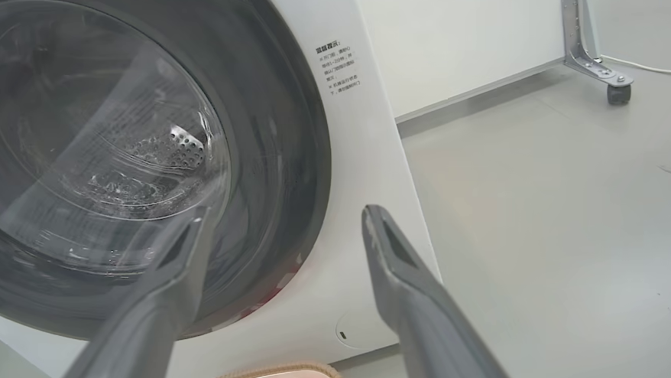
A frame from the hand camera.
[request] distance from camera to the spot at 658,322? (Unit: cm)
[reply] The spot at 658,322 has a depth from the camera of 52.7 centimetres.
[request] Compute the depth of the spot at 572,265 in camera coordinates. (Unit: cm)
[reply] The spot at 572,265 lies at roughly 64.9 centimetres from the camera.
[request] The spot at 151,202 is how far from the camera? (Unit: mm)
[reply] The spot at 151,202 sits 449 millimetres from the camera.
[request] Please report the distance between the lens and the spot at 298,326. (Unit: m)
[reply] Looking through the camera, the spot at 298,326 is about 0.534 metres away.
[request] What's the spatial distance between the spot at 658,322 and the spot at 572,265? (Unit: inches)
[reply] The distance from the spot at 658,322 to the spot at 572,265 is 5.6 inches.
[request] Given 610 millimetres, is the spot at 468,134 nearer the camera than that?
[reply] no
